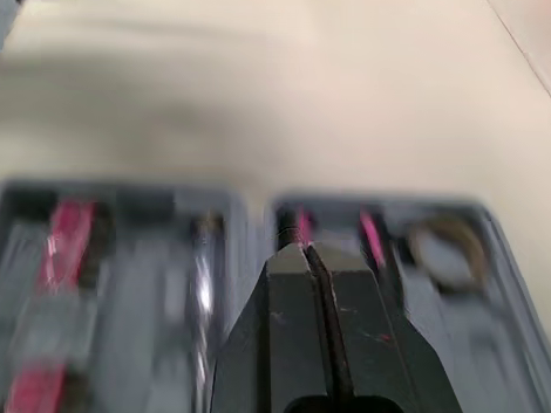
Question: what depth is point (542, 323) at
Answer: 0.214 m

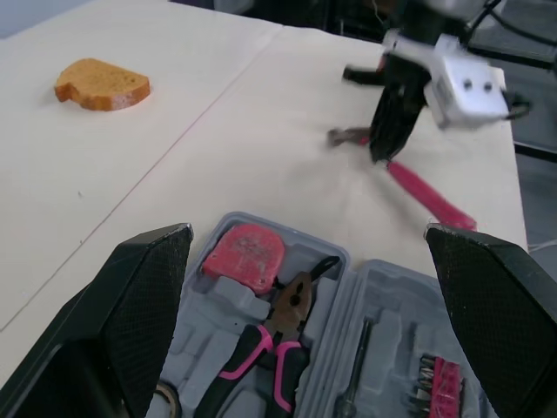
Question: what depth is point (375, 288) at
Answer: 0.276 m

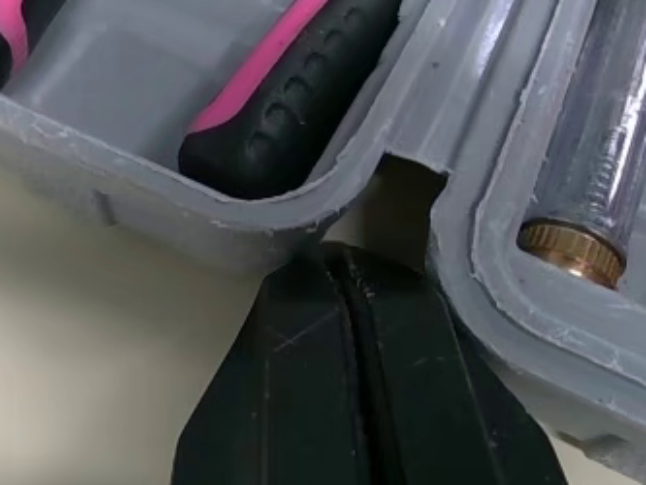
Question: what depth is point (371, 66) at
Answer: 0.100 m

